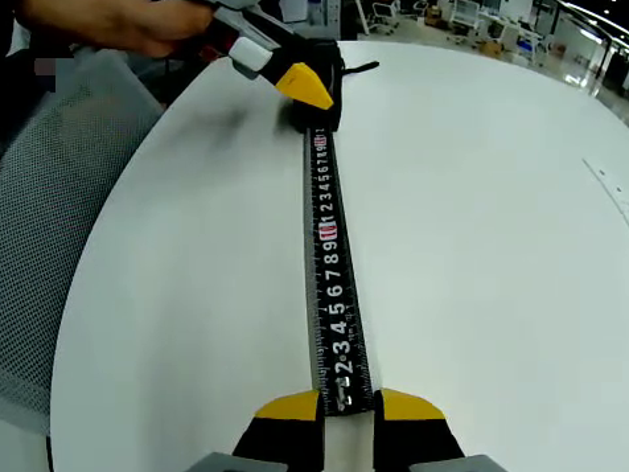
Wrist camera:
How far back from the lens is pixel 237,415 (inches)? 4.6 inches
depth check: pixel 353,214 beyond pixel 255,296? yes
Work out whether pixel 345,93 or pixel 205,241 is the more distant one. pixel 345,93
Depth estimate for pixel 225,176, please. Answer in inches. 8.9 inches
